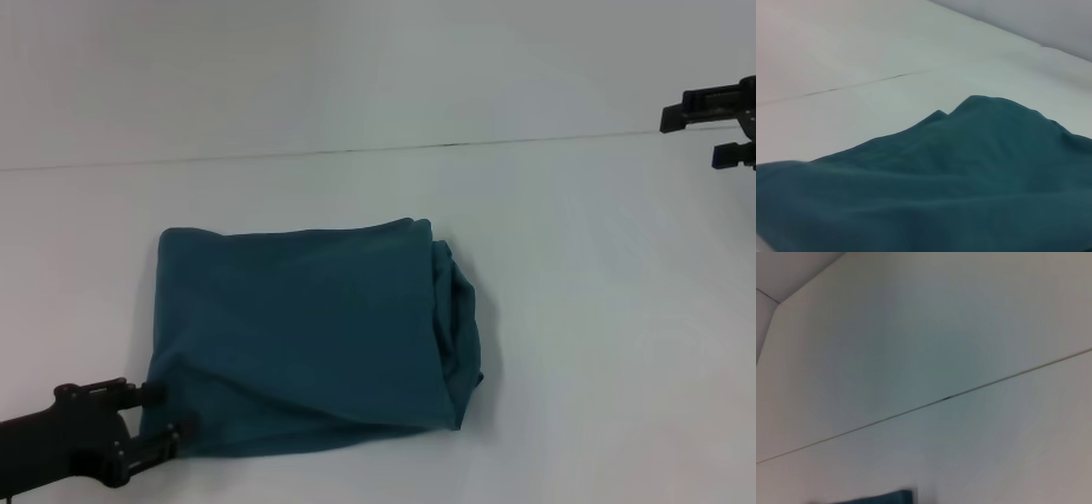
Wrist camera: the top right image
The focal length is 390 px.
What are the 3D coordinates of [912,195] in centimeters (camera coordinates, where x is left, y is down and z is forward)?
(0.9, 5.6, 31.6)

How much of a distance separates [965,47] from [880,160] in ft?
1.472

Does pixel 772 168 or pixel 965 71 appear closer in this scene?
pixel 772 168

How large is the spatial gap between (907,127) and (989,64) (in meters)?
0.310

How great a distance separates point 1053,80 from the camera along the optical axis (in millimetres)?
676

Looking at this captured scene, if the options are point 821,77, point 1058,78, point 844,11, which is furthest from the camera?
point 844,11

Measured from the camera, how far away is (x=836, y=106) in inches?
17.60

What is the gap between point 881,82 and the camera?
1.736 ft

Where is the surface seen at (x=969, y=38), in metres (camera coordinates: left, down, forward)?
(-0.095, -0.184, 0.821)

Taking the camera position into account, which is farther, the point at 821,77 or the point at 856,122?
the point at 821,77

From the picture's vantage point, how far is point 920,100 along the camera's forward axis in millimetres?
505

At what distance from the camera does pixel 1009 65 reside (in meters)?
0.709

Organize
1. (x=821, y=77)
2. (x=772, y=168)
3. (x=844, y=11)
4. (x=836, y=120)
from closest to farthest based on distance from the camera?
(x=772, y=168) < (x=836, y=120) < (x=821, y=77) < (x=844, y=11)

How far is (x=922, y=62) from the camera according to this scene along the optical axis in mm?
634

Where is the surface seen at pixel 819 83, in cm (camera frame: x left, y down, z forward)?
(12.9, -5.3, 49.2)

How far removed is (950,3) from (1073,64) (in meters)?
0.396

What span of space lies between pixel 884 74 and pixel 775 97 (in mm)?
164

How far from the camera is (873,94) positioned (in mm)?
494

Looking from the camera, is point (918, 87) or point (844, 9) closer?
point (918, 87)

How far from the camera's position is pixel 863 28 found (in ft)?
2.409

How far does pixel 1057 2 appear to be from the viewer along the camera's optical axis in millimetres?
859

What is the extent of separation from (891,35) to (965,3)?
14.41 inches

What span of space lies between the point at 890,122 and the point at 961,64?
0.266 m
